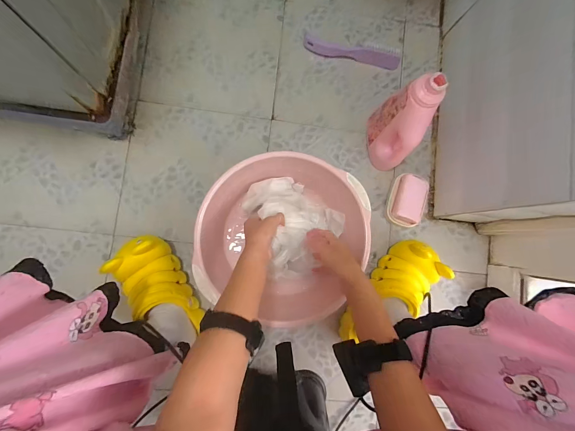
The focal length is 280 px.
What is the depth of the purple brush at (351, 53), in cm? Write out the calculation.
Edge pixels: (303, 43), (400, 62)
Physical span across the line of sight ≈ 23.4 cm
Span in the image = √((400 − 303)² + (62 − 43)²) = 99 px
Depth = focal length × physical span ÷ span in the image = 280 × 23.4 ÷ 99 = 66.2 cm
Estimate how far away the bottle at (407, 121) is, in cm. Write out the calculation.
Edge pixels: (446, 78), (368, 156)
Physical span across the line of sight ≈ 21.8 cm
Span in the image = √((446 − 368)² + (156 − 78)²) = 110 px
Depth = focal length × physical span ÷ span in the image = 280 × 21.8 ÷ 110 = 55.5 cm
